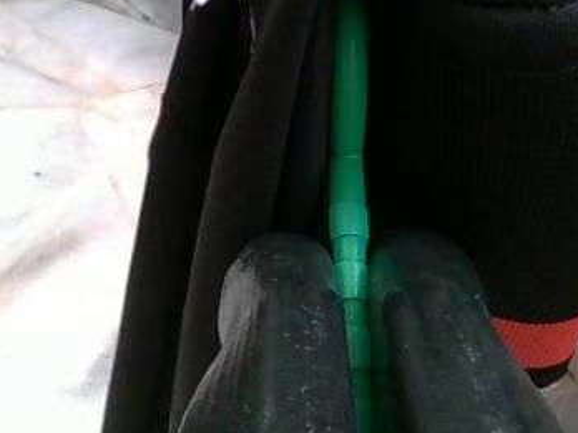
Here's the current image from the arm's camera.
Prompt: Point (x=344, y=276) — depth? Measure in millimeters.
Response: Close to 90 mm.

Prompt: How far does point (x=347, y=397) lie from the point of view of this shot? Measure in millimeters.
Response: 61 mm or so.

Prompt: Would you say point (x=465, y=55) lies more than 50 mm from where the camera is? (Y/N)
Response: Y

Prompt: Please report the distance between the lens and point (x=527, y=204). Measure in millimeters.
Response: Close to 99 mm.

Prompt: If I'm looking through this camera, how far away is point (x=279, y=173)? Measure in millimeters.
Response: I'd estimate 100 mm.

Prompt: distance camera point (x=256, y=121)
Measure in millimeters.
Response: The camera is 98 mm from point (x=256, y=121).

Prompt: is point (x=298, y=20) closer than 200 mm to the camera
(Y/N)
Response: Y

